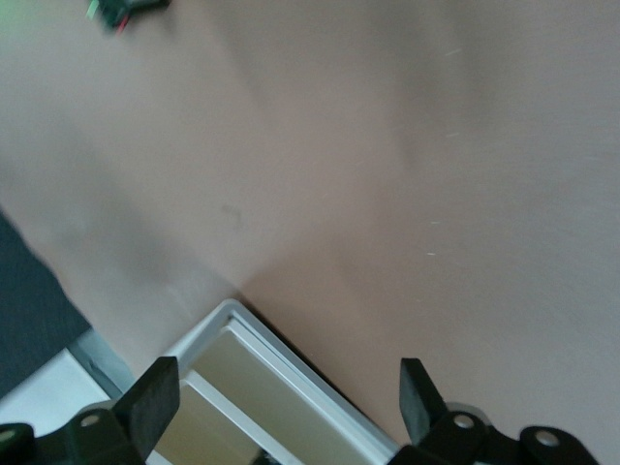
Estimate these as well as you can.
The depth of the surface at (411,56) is 0.195 meters.
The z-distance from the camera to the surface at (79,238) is 0.511 meters.
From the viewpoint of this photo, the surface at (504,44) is 0.173 meters away.
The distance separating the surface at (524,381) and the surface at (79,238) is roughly 0.541 meters.
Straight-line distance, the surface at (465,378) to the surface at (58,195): 0.505 meters.
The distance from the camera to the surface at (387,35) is 0.195 meters.
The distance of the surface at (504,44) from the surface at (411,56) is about 0.044 meters.
